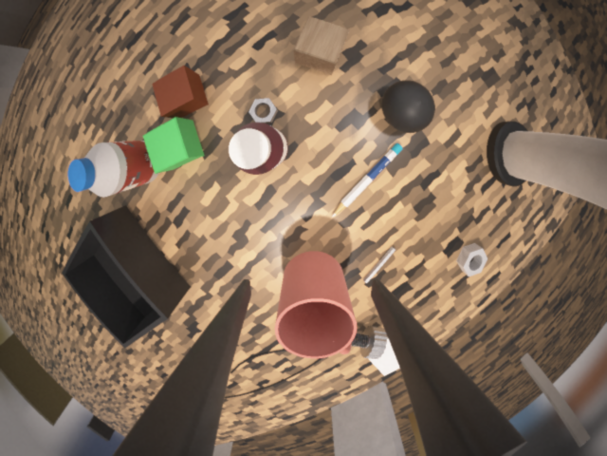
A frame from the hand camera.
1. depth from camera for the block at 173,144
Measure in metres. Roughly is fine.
0.22 m
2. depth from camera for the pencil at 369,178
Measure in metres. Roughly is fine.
0.27 m
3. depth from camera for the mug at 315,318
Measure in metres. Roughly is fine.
0.29 m
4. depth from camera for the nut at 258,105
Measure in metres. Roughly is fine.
0.24 m
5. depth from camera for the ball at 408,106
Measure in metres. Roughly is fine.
0.20 m
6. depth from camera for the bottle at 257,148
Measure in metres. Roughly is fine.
0.17 m
